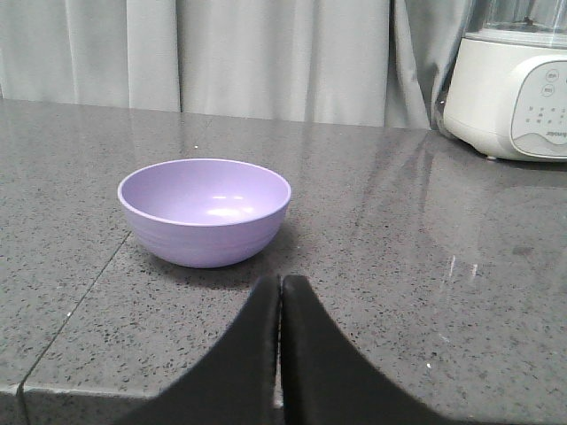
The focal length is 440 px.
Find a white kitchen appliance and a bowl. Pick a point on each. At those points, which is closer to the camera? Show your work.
White kitchen appliance: pixel (507, 96), depth ≈ 59.9 cm
Bowl: pixel (199, 212), depth ≈ 39.0 cm
Depths: 39.0 < 59.9
Answer: bowl
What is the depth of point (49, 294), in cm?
30.2
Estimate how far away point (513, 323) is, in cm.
30.8
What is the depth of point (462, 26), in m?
0.748
